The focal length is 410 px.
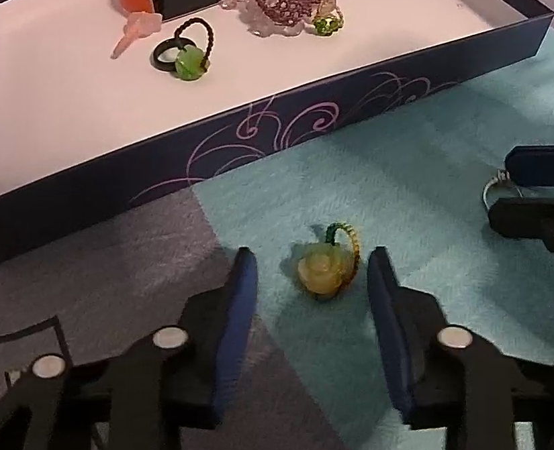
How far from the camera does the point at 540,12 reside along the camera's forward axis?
0.172 metres

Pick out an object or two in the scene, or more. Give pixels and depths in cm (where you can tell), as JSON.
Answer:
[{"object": "box", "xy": [374, 98], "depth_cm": 15.5}, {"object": "cloth", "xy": [441, 205], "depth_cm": 14.5}, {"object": "green bead ring", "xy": [185, 55]}, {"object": "yellow-green flower ring", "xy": [325, 269]}]

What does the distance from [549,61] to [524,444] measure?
207 millimetres

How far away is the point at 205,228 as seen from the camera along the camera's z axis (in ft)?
0.464

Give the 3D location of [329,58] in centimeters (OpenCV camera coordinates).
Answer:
(2.5, -8.0, 18.5)

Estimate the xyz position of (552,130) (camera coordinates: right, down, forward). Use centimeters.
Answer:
(13.3, -4.1, 16.3)

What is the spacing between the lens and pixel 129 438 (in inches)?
2.26

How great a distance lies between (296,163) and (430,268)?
0.063 metres

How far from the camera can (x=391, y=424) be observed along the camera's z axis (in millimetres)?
108

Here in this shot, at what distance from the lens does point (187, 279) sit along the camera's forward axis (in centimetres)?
13.2

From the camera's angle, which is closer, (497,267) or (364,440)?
(364,440)

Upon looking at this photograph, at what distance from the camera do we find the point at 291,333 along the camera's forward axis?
123 mm

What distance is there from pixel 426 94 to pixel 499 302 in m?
0.098

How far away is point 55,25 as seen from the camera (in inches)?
7.93

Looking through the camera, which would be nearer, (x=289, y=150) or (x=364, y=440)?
(x=364, y=440)

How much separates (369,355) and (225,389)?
56 millimetres

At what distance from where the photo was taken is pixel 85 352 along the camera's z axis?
11.8 cm
